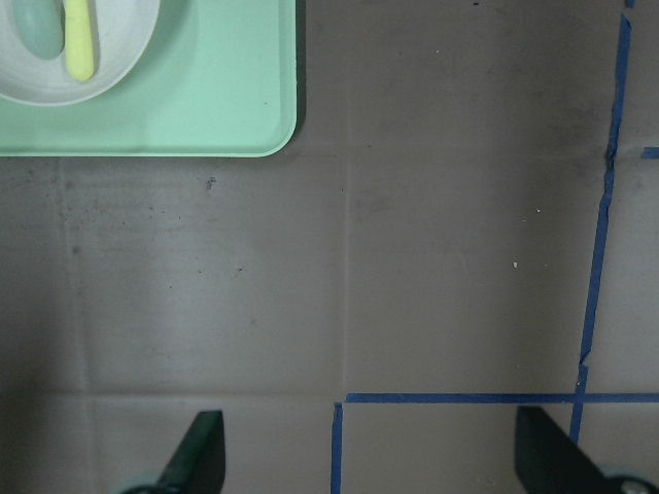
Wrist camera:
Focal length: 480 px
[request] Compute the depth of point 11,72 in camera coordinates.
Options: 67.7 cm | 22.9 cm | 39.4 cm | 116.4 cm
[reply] 39.4 cm
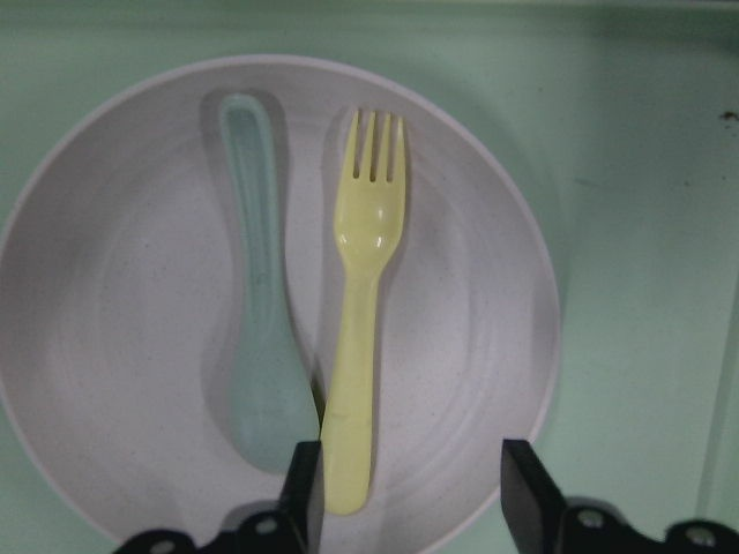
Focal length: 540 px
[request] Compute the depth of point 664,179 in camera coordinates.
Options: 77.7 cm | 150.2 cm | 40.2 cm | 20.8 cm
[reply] 20.8 cm
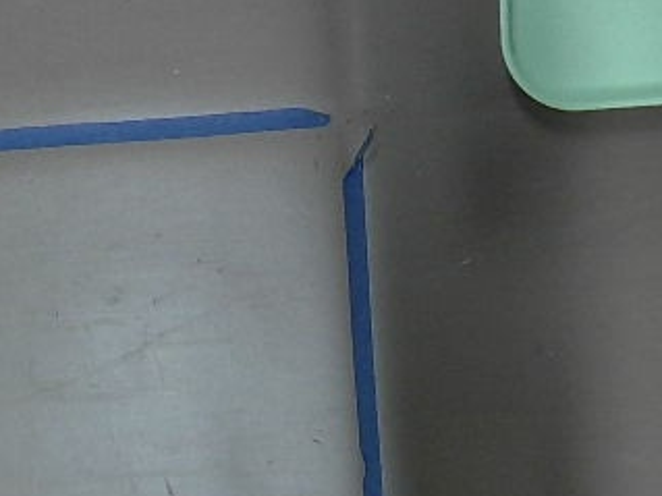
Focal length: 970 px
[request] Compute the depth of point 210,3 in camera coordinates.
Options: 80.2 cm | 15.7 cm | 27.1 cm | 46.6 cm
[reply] 46.6 cm
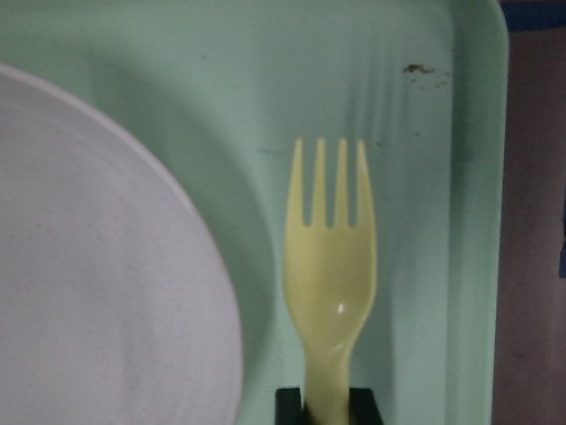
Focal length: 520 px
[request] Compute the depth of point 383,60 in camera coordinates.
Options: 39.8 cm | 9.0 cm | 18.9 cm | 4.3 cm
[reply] 18.9 cm
